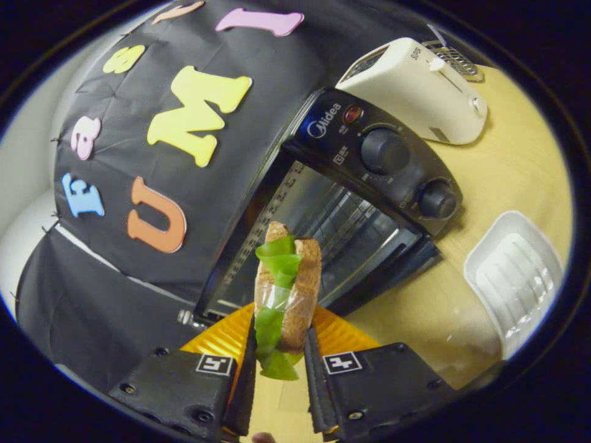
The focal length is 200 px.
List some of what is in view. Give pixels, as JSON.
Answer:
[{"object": "white toaster", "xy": [417, 92]}, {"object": "wire rack", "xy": [452, 52]}, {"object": "white ribbed tray", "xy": [516, 277]}]

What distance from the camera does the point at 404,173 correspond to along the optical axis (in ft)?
0.433

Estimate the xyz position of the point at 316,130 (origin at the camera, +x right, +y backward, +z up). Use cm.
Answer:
(1.5, -11.4, 6.7)

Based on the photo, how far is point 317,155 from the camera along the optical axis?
12.3cm

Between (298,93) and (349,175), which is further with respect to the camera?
(298,93)

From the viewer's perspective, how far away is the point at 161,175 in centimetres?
54.6

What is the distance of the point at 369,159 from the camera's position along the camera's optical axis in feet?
0.403

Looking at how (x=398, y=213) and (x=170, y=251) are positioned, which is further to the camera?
(x=170, y=251)

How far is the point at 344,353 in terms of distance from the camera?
0.065 m

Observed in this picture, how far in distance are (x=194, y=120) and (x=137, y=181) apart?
34.6 cm

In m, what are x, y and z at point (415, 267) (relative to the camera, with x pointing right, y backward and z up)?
(0.130, -0.177, -0.053)

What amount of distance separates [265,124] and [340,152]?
0.457 metres

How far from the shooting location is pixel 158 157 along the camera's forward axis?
1.680 ft

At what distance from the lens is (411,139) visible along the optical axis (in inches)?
4.74

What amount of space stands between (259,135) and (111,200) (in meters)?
0.703

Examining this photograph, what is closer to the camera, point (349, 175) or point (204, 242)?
point (349, 175)

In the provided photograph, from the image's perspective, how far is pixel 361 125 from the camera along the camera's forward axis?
113 mm

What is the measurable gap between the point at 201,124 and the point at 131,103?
35.1 cm
